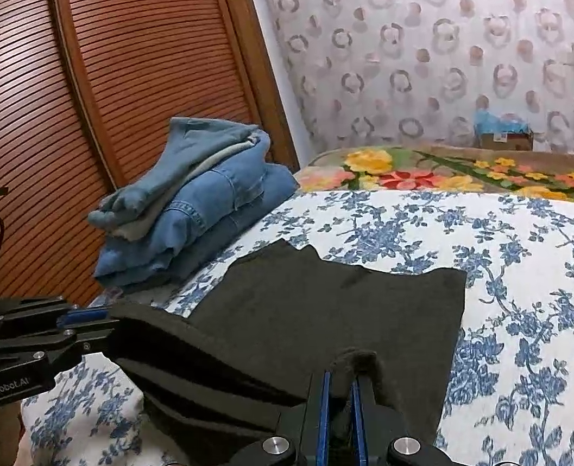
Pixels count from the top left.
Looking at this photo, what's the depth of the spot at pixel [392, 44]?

Looks like 174.5 centimetres.

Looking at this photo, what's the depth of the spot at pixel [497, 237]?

Looks like 28.4 centimetres.

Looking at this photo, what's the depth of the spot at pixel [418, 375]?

Looks like 18.3 centimetres.

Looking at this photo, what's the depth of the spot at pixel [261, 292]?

Looks like 29.8 centimetres.

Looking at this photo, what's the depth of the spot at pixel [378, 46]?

Looks like 179.3 centimetres.

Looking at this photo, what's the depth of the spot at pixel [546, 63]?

Looks like 129.9 centimetres.

